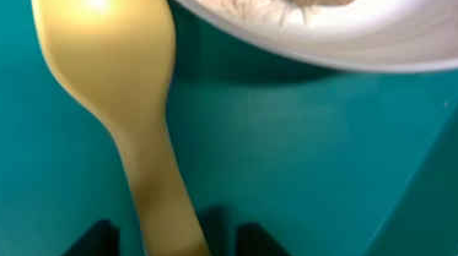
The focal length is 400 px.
Estimate how far the pale yellow plastic spoon sits to the left or right of the gripper tips. Measure in centimetres.
1.8 centimetres to the left
How far do the arm's fingertips sit from the teal serving tray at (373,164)?
Options: 13.9 centimetres | 4.1 centimetres | 6.2 centimetres | 9.3 centimetres
6.2 centimetres
Robot, how far forward along the gripper's axis is the pale yellow plastic spoon from your fingertips?
Options: 5.1 centimetres | 2.7 centimetres | 9.9 centimetres
2.7 centimetres
Hand frame: the pale yellow plastic spoon's up/down offset from the tool axis?
Options: 4.6 centimetres up | 4.6 centimetres down
4.6 centimetres up
